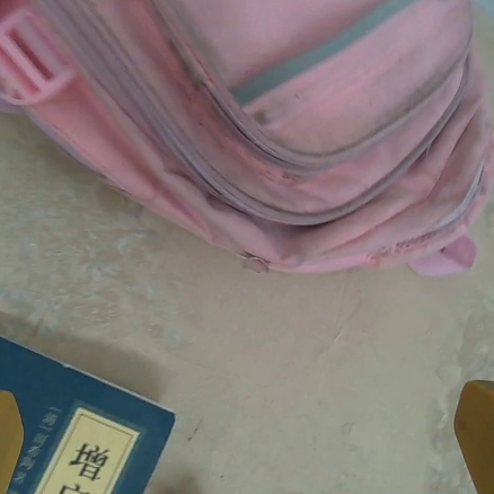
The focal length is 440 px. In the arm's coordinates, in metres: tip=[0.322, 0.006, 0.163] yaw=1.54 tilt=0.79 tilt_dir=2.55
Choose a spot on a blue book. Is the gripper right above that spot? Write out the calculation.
Blue book: at (42, 389)
Spot straight below the gripper: (94, 360)
Offset right in the picture ≈ -0.026 m
Offset up in the picture ≈ -0.011 m
Picture right, in the arm's axes = (cos(yaw), sin(yaw)) = (cos(1.54), sin(1.54)) = (0.031, 1.000)
Picture up, in the arm's axes = (-sin(yaw), cos(yaw)) = (-1.000, 0.031)
Move = offset right × picture right + offset up × picture up = -0.026 × (0.031, 1.000) + (-0.011) × (-1.000, 0.031) = (0.010, -0.026) m
Goal = tip + move = (0.322, 0.006) + (0.010, -0.026) = (0.332, -0.020) m
Length of the move = √(0.010² + (-0.026)²) = 0.028 m
Lined up (within 0.02 m)? 0.028 ≥ 0.02, so no
